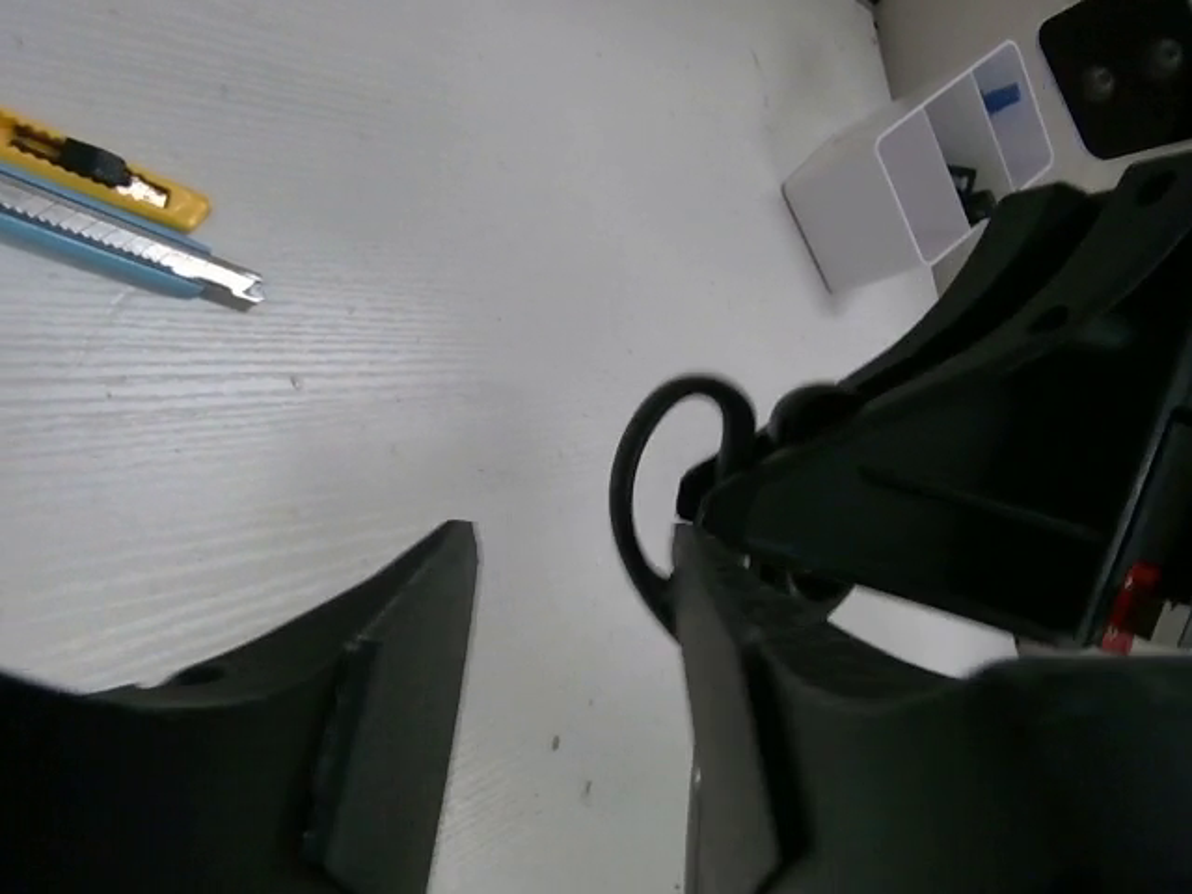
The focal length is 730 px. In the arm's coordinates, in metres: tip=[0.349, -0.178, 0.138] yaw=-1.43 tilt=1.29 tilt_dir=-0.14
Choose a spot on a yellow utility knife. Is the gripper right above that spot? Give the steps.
Yellow utility knife: at (103, 196)
Where the gripper would land: (314, 587)
Error right in the image ≈ -0.078 m
Error up in the image ≈ 0.106 m
Image right, in the arm's axes = (cos(yaw), sin(yaw)) = (cos(-1.43), sin(-1.43)) = (0.140, -0.990)
Image up, in the arm's axes = (-sin(yaw), cos(yaw)) = (0.990, 0.140)
Move = error right × image right + error up × image up = -0.078 × (0.140, -0.990) + 0.106 × (0.990, 0.140) = (0.094, 0.092) m
Target = tip + move = (0.349, -0.178) + (0.094, 0.092) = (0.443, -0.086) m
Distance to move = √(0.094² + 0.092²) = 0.132 m
Lined up (within 0.02 m)? 0.132 ≥ 0.02, so no
